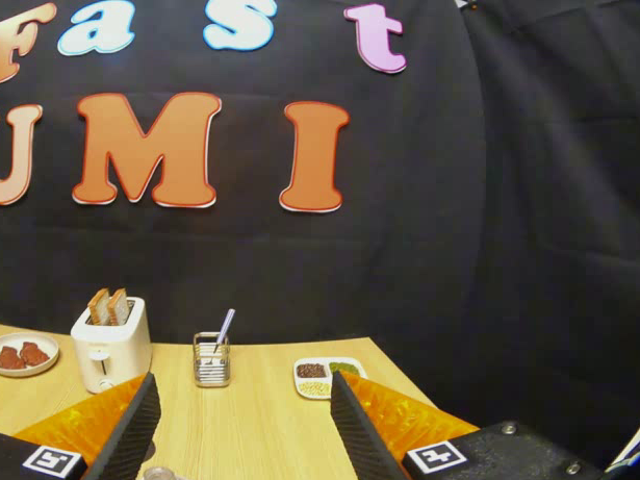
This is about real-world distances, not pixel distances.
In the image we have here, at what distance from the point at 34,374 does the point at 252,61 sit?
3.274 ft

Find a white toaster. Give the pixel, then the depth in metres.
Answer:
[110,345], 0.469 metres

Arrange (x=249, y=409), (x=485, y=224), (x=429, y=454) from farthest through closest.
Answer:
(x=485, y=224) → (x=249, y=409) → (x=429, y=454)

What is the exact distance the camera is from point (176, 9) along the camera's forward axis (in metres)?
0.661

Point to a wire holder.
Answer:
(211, 360)

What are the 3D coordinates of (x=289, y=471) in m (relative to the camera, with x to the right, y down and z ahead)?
(-0.020, 0.389, 0.392)

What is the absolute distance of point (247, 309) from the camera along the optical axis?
817 mm

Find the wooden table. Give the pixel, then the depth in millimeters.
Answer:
(267, 475), 377 millimeters

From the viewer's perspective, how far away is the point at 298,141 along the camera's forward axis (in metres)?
0.793

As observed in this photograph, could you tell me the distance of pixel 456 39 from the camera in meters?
0.891

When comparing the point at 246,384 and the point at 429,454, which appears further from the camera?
the point at 246,384

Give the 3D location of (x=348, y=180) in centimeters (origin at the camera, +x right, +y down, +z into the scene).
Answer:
(7.3, -16.7, 83.7)

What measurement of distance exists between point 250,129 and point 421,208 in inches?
19.79

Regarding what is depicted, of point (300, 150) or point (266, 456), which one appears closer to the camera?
point (266, 456)

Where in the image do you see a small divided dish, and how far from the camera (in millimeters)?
[321, 376], 652 millimeters

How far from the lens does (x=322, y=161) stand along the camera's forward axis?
0.814 meters

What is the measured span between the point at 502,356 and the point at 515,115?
2.575 feet

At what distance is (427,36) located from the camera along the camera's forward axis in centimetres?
87.4

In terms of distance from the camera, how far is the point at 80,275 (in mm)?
706

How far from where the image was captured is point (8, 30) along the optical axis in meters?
0.505

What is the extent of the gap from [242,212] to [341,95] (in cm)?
43.6
